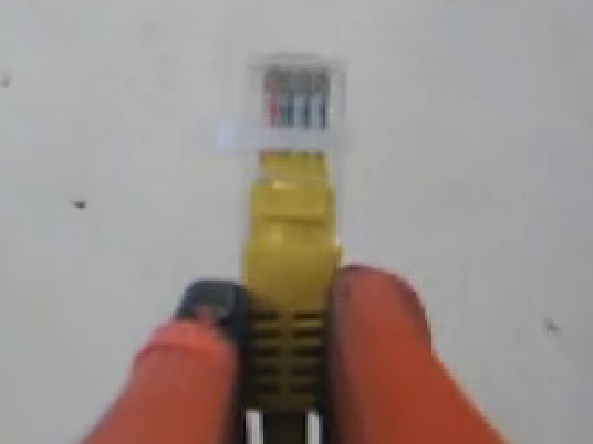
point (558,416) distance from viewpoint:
18.6 cm
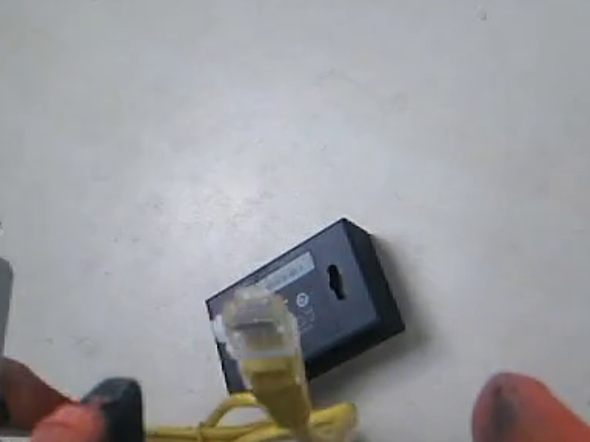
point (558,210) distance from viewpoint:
30.4 cm
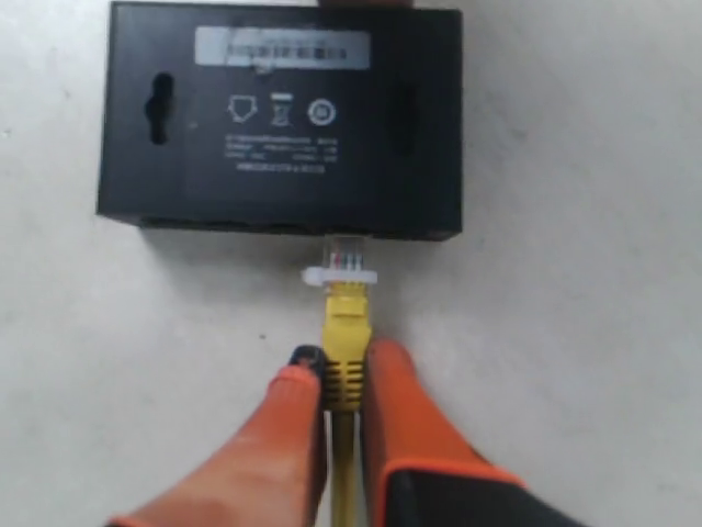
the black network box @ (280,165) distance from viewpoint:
12.1 cm
